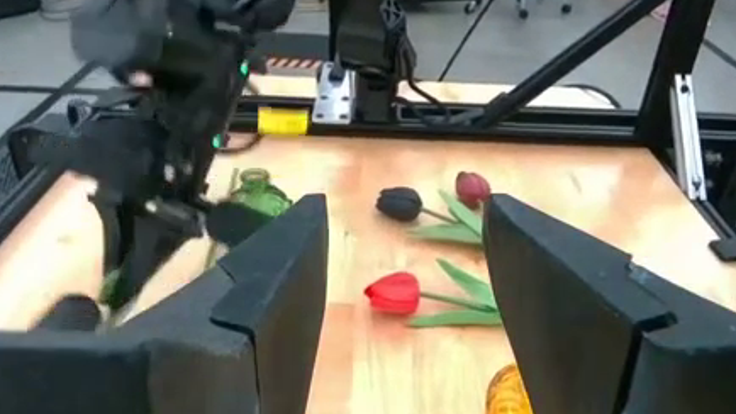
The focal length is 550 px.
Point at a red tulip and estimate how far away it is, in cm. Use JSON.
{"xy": [392, 294], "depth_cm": 45.9}
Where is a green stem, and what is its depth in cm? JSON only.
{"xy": [460, 302], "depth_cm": 47.3}
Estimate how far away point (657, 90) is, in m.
0.688
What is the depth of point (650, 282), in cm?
6.8
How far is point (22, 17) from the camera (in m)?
3.714
